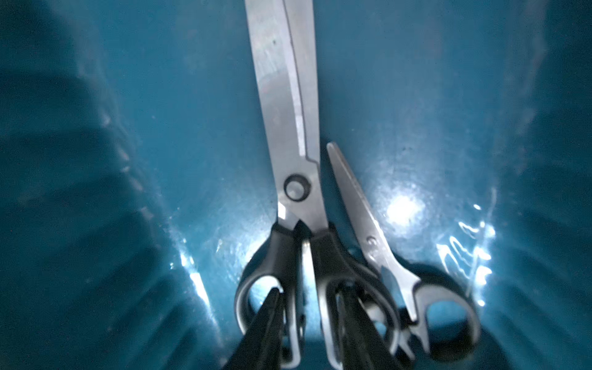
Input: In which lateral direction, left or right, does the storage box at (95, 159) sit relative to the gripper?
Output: left
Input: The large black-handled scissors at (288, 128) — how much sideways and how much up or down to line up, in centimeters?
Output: 0.4 left, 7.2 up
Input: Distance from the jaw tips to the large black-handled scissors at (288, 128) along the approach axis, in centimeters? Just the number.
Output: 0.6
